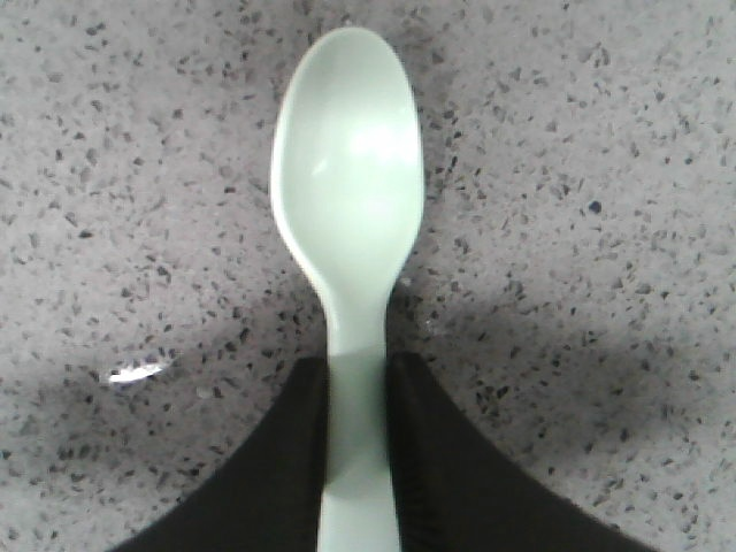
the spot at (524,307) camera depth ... 13 centimeters
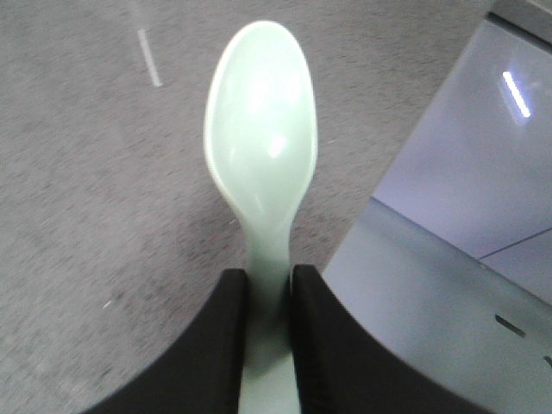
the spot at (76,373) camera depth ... 37 centimeters
